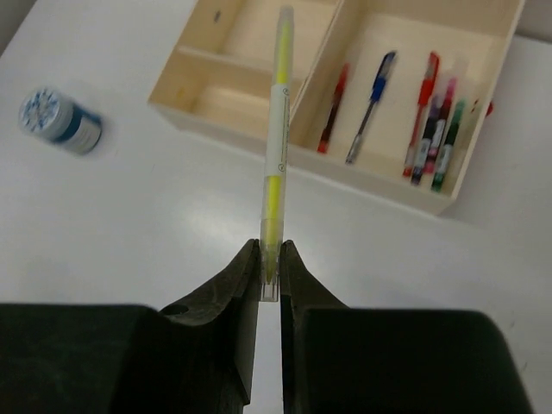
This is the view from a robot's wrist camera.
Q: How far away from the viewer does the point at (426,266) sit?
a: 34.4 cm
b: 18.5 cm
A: a: 34.4 cm
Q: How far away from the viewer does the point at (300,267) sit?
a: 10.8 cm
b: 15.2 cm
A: a: 10.8 cm
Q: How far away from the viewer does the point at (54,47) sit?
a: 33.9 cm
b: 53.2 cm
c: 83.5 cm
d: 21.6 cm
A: b: 53.2 cm
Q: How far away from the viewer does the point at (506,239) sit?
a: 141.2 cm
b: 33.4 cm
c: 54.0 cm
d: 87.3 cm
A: b: 33.4 cm
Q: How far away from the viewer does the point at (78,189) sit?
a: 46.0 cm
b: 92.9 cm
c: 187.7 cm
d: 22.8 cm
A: a: 46.0 cm
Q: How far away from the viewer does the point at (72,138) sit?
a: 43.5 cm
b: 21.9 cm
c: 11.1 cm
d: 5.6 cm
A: a: 43.5 cm
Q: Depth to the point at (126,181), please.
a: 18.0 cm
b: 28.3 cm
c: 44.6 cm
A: c: 44.6 cm
